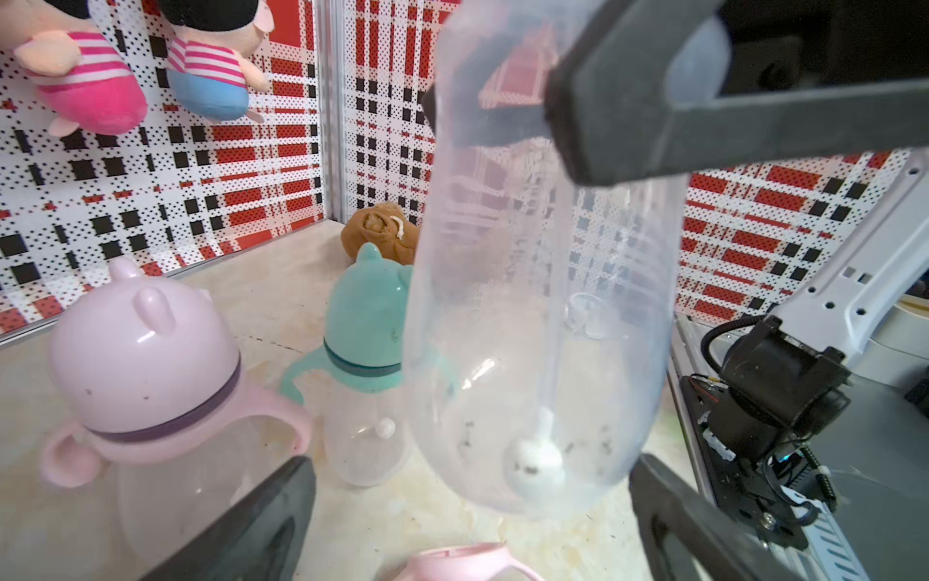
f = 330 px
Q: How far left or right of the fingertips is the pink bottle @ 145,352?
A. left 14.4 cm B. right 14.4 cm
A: A.
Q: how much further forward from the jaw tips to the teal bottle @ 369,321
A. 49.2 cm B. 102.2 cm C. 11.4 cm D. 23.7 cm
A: C.
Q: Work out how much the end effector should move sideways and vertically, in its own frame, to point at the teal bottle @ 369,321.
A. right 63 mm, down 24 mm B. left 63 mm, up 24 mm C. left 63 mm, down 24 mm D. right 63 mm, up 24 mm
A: C.
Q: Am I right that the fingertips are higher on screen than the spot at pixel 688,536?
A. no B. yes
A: B.
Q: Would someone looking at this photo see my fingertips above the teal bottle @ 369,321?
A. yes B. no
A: B.
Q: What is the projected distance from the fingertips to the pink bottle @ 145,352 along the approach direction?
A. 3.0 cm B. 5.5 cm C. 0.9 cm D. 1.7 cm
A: B.
